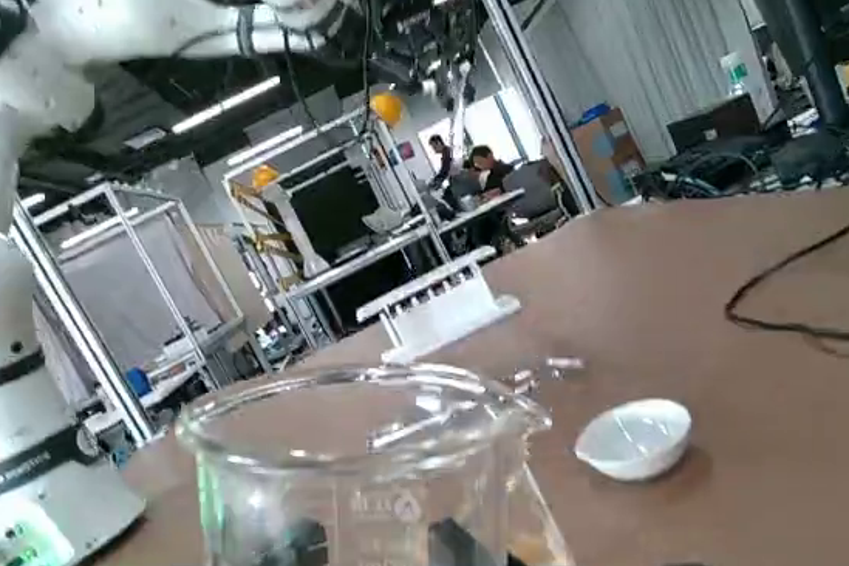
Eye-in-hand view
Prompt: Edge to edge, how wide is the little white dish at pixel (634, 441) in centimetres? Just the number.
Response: 6.7

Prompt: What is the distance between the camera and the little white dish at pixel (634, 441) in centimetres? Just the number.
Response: 35.6

